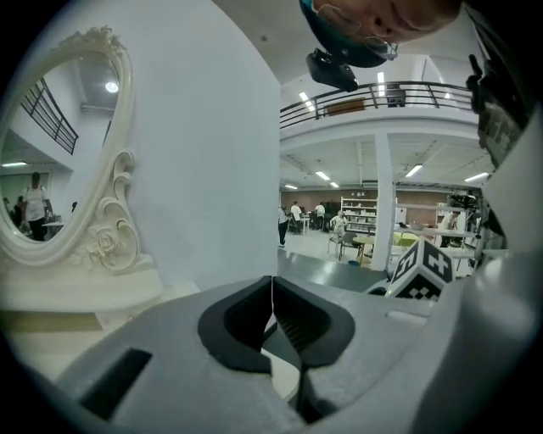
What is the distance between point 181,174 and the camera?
0.329 m

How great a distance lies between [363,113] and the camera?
1.799 metres

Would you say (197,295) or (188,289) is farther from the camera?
(188,289)

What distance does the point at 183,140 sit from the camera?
1.027 feet

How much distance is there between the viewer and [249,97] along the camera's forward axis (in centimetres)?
48.3

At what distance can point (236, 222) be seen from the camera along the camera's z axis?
50.7 cm

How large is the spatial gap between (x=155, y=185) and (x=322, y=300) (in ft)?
1.387

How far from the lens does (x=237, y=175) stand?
496 millimetres

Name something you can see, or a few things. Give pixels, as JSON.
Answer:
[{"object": "ornate mirror", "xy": [64, 153]}]

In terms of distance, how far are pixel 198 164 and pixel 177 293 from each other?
1.337ft

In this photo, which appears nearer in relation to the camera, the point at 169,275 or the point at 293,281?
the point at 293,281

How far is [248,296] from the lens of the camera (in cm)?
7.4

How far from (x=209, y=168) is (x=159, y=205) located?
201 mm

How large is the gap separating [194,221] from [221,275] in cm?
23.5

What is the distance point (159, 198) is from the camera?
0.287m

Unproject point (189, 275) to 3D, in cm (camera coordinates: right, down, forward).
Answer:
(-26.8, 19.7, 35.7)

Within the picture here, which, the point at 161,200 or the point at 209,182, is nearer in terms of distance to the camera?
the point at 161,200

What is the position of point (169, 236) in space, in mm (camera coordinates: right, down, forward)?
(-295, 61, 312)
